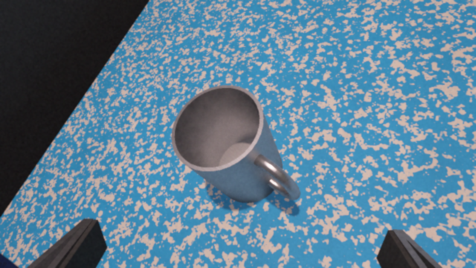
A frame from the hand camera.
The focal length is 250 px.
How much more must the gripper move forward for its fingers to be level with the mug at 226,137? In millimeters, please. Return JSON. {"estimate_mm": 191}
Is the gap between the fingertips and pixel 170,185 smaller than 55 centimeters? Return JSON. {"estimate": true}
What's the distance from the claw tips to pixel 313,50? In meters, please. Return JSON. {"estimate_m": 0.316}
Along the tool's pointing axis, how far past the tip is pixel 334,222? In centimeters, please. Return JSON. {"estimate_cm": 11.0}
